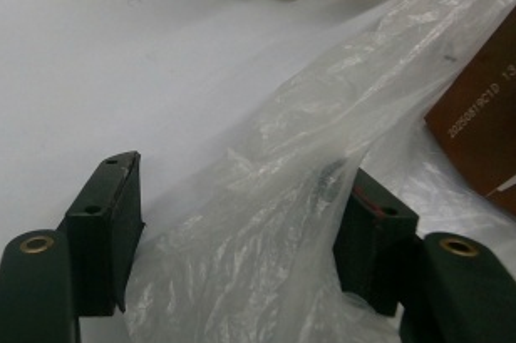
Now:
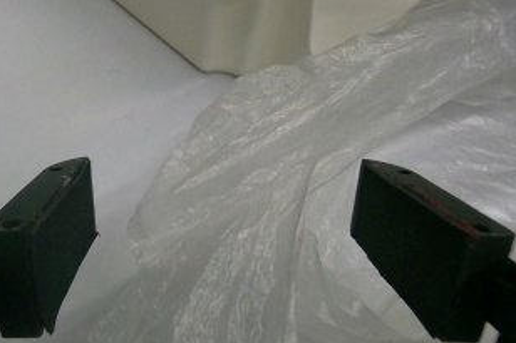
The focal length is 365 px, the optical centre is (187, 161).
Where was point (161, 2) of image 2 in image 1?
out of view
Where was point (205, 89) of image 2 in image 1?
[242, 17]
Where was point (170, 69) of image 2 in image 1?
out of view
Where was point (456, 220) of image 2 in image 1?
on the gripper
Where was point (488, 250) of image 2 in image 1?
on the gripper
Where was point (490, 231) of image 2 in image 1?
on the gripper
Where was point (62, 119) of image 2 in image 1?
[77, 63]
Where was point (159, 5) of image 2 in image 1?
out of view
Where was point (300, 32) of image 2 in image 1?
out of view
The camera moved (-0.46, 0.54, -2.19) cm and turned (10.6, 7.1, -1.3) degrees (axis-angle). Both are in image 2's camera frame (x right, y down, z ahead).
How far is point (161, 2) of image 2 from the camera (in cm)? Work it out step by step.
Same point in image 1: out of view, so can't triangulate
Depth ≈ 19.3 cm
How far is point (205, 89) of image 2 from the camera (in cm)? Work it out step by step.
Same point in image 1: (242, 17)
Lens distortion: small
With the camera's turn undone = (242, 17) rotated by (-10.6, -7.1, 1.3) degrees = (197, 92)
Disparity in x = 197 - 205 = -8 px, too small to triangulate
Depth ≈ 18.7 cm
